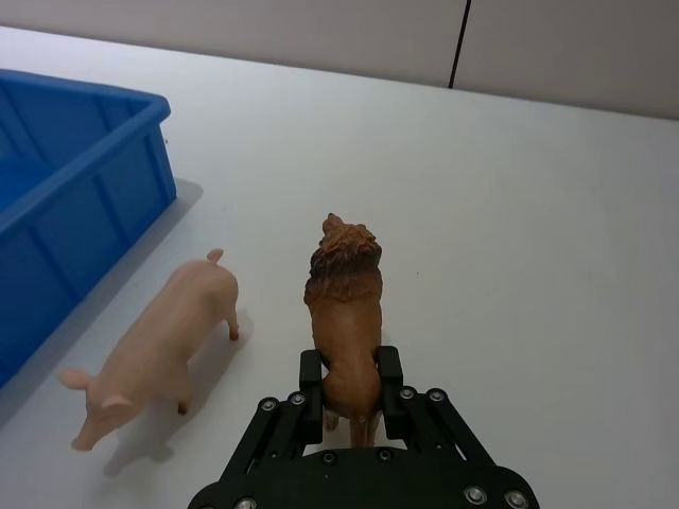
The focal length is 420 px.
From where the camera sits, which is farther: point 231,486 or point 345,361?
point 345,361

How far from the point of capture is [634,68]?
15.75 inches

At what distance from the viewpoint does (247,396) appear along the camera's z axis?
0.199 m

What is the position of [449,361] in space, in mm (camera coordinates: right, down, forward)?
(58, 55, 217)

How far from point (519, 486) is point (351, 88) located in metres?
0.421

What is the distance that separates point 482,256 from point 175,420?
0.667 ft

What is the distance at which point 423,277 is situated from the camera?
0.259 meters

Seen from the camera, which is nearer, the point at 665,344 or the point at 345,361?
the point at 345,361

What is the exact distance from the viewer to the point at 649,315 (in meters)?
0.241

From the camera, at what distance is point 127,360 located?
0.160m

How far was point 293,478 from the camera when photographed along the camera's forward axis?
0.103 m

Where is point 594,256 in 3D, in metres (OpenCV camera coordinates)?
(0.171, 0.001, 0.276)

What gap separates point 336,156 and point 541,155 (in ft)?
0.588

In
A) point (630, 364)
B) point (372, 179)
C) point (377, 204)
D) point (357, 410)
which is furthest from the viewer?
point (372, 179)

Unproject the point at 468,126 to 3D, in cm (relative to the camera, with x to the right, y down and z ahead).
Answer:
(12.5, -12.3, 39.7)

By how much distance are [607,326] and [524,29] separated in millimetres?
313

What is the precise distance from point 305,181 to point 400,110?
15.2 cm

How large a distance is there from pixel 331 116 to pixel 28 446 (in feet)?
1.117

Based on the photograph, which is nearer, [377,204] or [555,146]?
[377,204]

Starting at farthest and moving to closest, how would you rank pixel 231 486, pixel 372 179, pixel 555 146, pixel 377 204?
pixel 555 146 → pixel 372 179 → pixel 377 204 → pixel 231 486

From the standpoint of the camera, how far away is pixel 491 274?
26.3 centimetres

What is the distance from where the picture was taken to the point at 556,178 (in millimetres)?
339

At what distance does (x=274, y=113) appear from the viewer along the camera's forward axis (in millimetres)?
407
